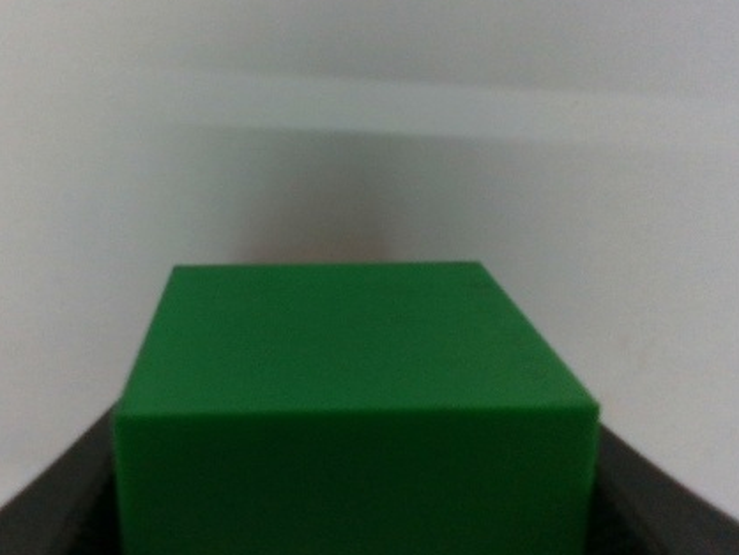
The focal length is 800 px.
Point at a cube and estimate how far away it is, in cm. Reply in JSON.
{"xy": [358, 414], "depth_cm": 9.2}
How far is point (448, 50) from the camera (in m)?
0.22
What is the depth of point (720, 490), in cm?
23.5
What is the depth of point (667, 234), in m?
0.23
